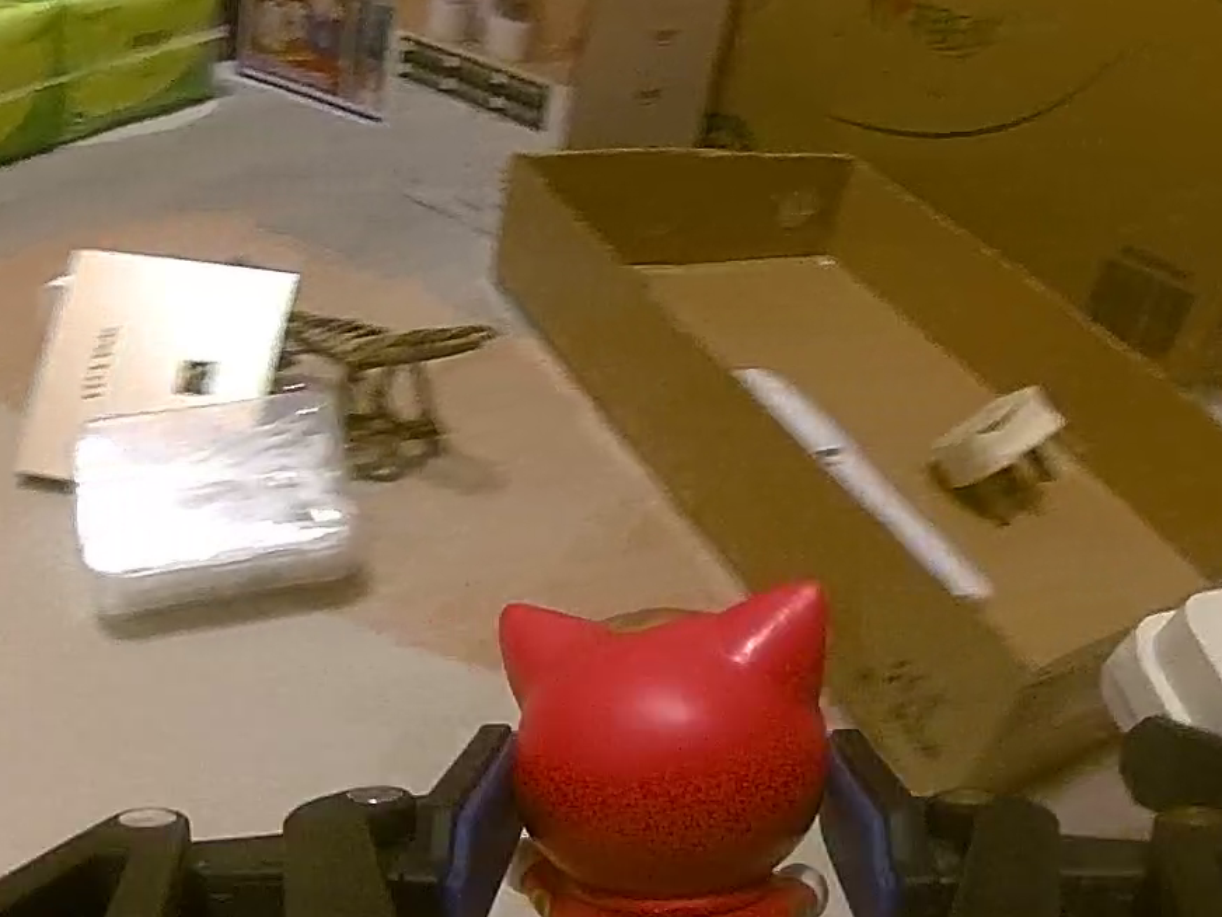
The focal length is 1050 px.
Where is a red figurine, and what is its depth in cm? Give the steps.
Position in the image: (676, 743)
Edges: (527, 826), (817, 805)
Size in the image = √((817 - 527)² + (826 - 805)²) = 291 px
Actual size ≈ 3.9 cm
Depth = focal length · actual size / size in the image = 1050 · 3.9 / 291 = 14.1 cm
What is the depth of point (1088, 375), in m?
0.457
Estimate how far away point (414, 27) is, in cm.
50.4
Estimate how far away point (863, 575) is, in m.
0.299
